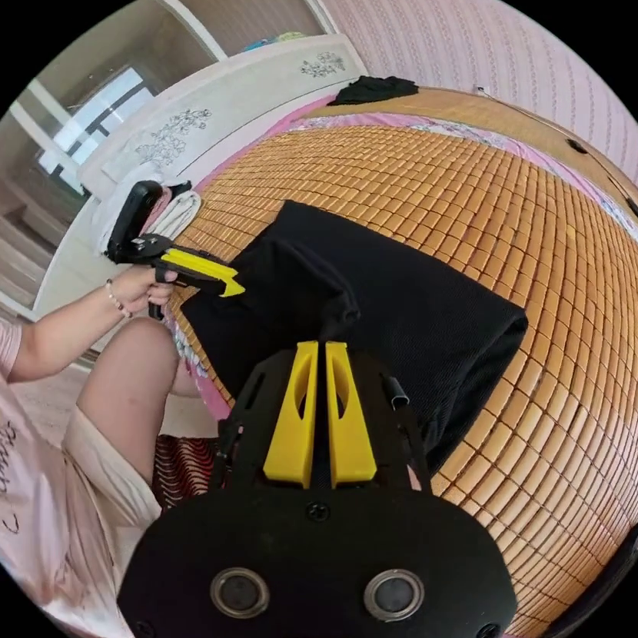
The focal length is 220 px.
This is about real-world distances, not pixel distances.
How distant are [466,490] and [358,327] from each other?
0.669ft

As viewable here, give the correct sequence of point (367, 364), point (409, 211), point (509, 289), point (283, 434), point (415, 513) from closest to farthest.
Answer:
point (415, 513) < point (283, 434) < point (367, 364) < point (509, 289) < point (409, 211)

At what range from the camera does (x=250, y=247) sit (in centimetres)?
38.0

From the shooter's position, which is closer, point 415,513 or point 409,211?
point 415,513

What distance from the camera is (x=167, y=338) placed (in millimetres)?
406

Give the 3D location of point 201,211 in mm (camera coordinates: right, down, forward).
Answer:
(-390, -368, 618)

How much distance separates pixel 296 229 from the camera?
0.345 metres

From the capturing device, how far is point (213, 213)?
22.08 inches

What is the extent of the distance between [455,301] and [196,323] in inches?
15.19

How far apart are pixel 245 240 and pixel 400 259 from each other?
0.995 feet

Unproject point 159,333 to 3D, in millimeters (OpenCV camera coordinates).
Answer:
(-352, 25, 401)

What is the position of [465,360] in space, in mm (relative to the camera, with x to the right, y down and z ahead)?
(142, 37, 179)

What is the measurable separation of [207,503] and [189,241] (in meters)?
0.659

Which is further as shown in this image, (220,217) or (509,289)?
(220,217)

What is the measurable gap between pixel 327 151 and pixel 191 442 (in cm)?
79.8

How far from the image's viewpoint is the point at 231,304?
0.319 m

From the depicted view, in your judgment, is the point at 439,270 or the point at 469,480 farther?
the point at 439,270

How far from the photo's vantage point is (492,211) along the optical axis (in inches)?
10.38

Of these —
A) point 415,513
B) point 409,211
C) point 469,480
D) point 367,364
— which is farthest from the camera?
point 409,211

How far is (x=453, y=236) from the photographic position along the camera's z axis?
0.877ft

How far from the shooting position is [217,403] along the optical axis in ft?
0.924

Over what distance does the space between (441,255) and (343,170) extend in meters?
0.318

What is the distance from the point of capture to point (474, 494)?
12.7cm
